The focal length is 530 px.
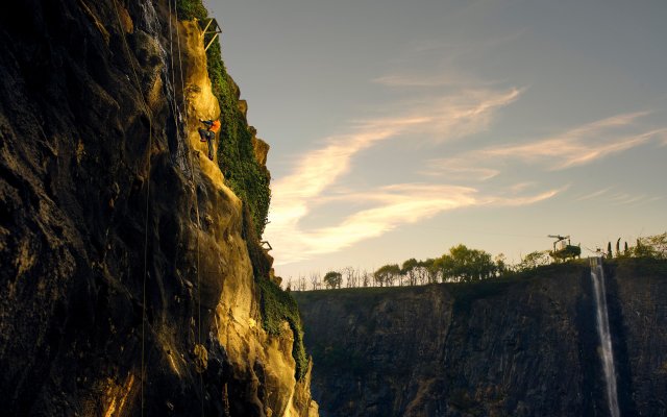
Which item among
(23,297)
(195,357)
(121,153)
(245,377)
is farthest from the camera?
(245,377)

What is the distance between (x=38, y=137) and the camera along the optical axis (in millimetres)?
10445

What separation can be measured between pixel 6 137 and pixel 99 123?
13.2ft

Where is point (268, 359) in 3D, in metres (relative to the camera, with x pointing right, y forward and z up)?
(-4.07, 33.12, -9.41)

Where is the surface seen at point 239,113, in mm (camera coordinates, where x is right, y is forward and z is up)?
(-7216, 40562, 7296)

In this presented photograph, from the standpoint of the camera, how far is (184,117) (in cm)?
2566

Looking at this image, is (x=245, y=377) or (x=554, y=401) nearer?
(x=245, y=377)

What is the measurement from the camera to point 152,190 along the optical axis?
57.7 feet

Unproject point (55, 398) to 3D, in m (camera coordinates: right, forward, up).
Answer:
(-5.48, 10.46, -3.75)

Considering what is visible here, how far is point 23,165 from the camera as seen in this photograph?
963cm

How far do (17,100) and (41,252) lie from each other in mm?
2963

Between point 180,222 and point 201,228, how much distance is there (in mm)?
3962

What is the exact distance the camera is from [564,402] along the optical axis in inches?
2968

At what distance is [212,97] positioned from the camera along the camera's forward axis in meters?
30.2

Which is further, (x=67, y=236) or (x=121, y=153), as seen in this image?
(x=121, y=153)

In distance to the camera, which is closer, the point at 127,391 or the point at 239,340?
the point at 127,391

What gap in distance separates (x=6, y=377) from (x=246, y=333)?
20.6 metres

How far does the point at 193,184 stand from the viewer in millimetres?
23047

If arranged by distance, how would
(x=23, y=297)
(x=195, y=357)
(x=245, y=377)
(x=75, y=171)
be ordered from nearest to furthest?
(x=23, y=297), (x=75, y=171), (x=195, y=357), (x=245, y=377)

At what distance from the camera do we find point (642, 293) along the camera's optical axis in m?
77.5

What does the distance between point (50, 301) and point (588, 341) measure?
83464 mm

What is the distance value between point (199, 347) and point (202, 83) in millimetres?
14766

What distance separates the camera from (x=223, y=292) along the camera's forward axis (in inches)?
1035
